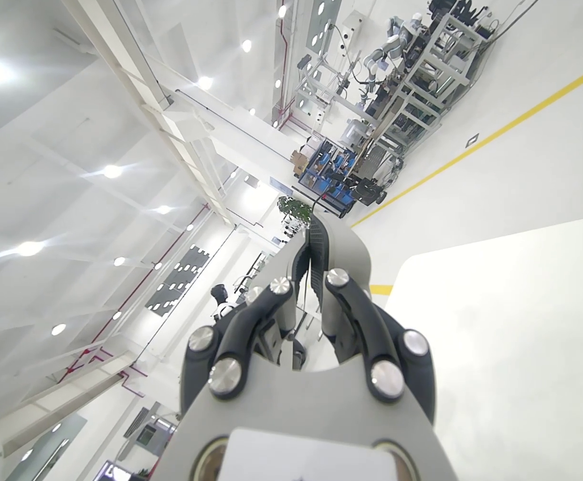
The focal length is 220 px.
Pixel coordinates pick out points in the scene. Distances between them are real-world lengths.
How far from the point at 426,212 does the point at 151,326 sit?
7681mm

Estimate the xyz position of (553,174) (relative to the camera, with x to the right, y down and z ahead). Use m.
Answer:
(1.419, -0.360, 1.012)

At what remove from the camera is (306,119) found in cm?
614.1

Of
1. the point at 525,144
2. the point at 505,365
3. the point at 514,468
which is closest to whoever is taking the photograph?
the point at 514,468

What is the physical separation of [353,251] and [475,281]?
0.450 metres

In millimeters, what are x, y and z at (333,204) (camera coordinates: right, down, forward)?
(1072, -926, 5206)

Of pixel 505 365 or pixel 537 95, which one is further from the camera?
pixel 537 95

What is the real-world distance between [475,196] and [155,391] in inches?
325.36

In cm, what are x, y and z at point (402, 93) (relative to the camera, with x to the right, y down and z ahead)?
(179.9, -237.6, 312.2)

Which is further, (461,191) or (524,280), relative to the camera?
(461,191)

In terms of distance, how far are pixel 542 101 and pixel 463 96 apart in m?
1.724

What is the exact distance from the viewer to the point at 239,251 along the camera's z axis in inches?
285.20

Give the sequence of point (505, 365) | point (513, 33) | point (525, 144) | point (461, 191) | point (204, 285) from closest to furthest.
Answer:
point (505, 365) → point (525, 144) → point (461, 191) → point (513, 33) → point (204, 285)

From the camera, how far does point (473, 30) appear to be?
8.538 feet

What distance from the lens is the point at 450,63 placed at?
2.637 meters

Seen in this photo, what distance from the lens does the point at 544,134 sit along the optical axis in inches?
46.34

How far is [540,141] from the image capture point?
118.3 centimetres

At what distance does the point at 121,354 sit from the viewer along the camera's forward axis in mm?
6596

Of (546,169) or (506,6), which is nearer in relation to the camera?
(546,169)

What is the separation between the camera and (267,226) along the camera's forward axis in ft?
23.402

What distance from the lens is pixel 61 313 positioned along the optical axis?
501.2 cm

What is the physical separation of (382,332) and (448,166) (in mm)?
2695

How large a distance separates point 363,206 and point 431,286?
13.759 feet
